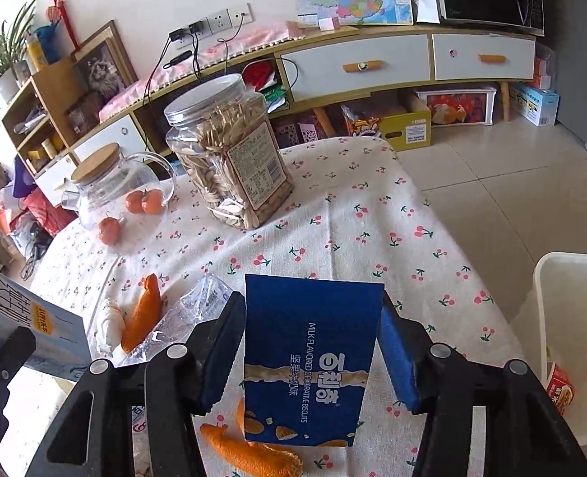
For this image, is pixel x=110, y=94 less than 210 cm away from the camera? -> yes
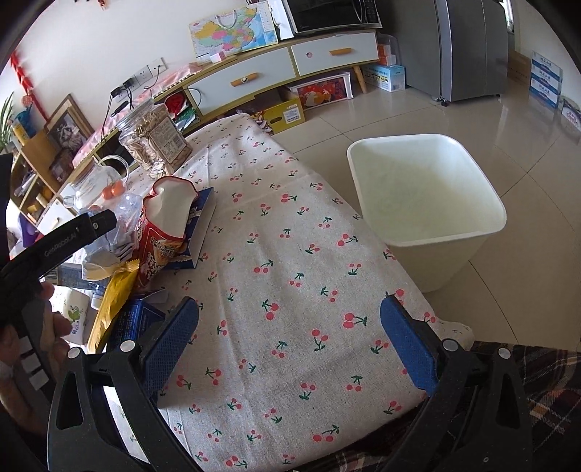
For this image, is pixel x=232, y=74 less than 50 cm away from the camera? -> no
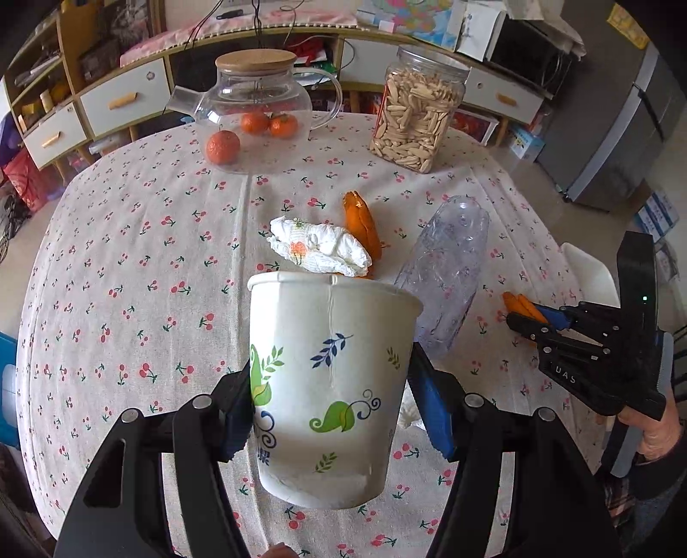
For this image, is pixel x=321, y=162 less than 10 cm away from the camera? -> no
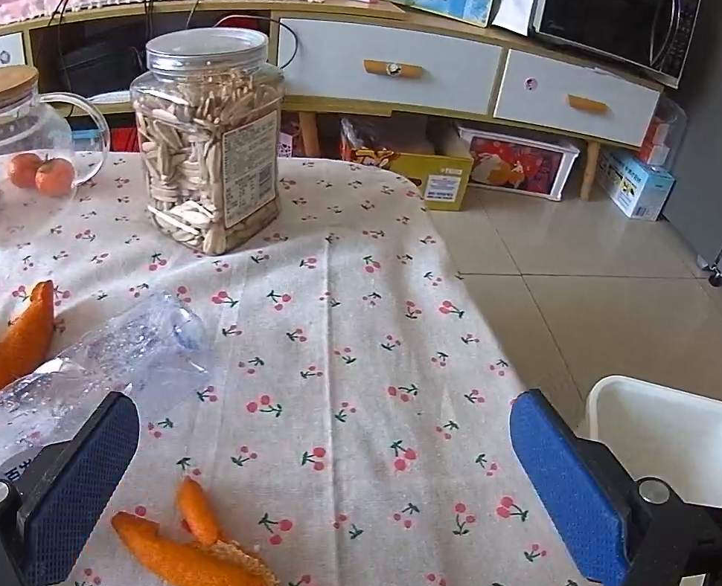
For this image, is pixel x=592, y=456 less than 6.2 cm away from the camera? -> no
